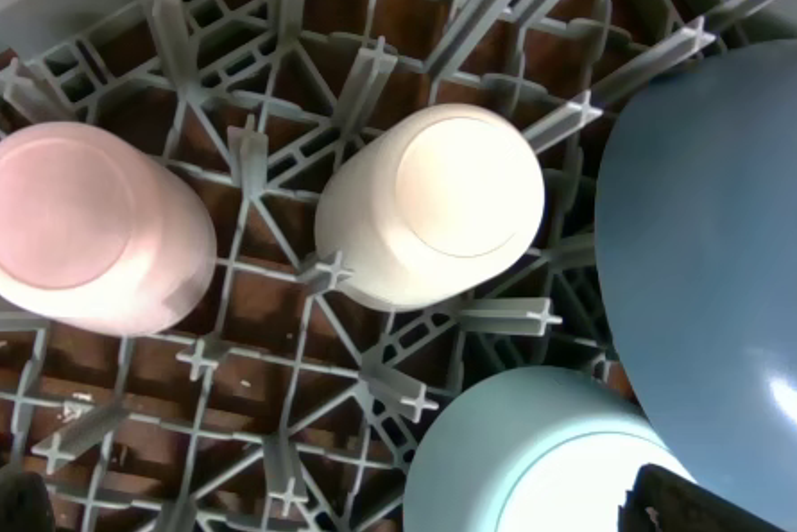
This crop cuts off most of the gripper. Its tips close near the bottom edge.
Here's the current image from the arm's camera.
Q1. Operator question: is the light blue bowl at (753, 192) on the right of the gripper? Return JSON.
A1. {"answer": true}

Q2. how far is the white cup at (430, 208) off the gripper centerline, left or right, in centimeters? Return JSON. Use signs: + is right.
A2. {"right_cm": 3}

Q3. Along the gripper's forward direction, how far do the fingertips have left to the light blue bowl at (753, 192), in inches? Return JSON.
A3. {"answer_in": 4}

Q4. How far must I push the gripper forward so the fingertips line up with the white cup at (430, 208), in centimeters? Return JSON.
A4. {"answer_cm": 10}

